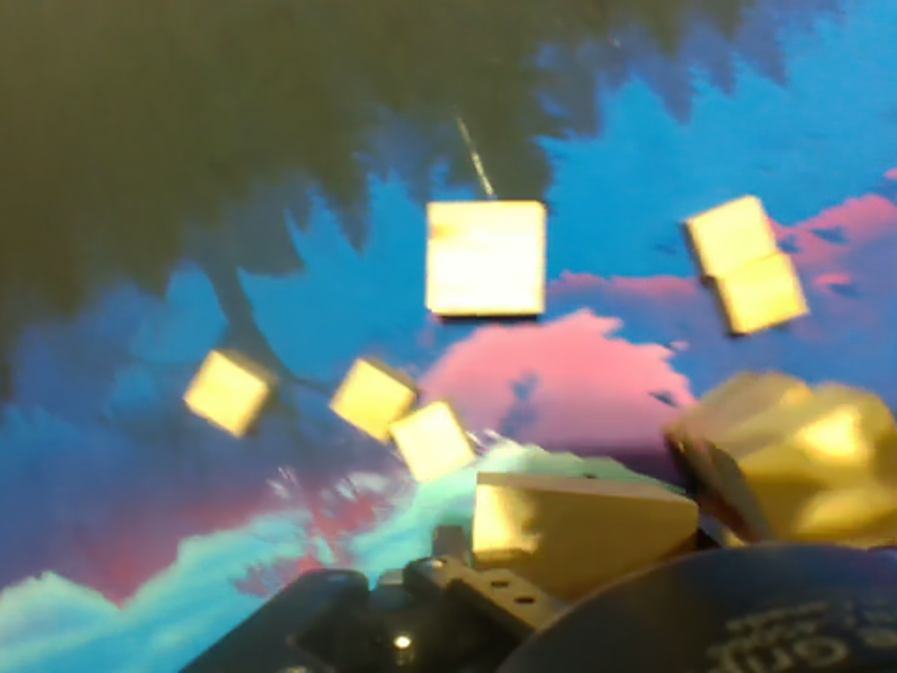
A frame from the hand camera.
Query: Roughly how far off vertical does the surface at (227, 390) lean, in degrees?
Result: Approximately 86 degrees.
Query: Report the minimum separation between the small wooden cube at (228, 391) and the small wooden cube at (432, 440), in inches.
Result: Approximately 2.5 inches.
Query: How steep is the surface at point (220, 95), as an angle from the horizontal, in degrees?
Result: Approximately 0 degrees.
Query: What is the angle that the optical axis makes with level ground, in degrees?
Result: Approximately 85 degrees.
